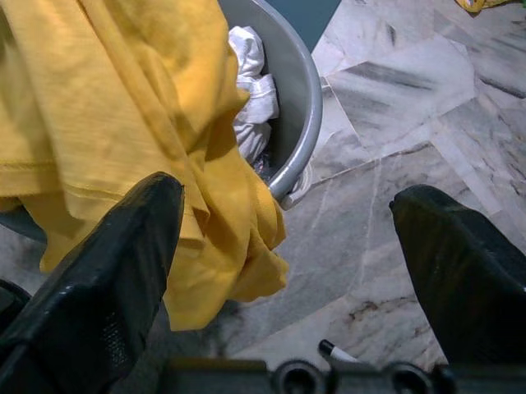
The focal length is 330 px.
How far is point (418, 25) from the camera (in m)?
1.277
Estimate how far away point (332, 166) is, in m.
0.969
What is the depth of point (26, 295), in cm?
46.7
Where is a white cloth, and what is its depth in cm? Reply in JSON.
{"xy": [251, 126], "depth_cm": 36.4}
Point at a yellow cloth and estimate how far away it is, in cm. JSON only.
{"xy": [119, 92], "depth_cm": 15.3}
